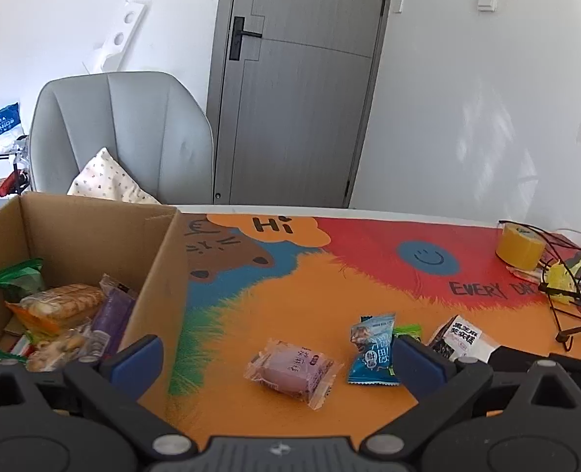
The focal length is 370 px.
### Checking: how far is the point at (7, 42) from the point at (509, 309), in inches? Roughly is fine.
~88 in

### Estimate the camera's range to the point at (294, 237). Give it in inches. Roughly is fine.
It's 18 in away.

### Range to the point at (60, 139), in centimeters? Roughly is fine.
66 cm from the camera.

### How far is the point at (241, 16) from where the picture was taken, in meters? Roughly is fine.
Roughly 1.54 m.

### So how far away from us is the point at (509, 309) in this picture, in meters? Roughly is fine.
That's 0.39 m.

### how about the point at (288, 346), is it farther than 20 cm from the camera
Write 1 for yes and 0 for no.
1

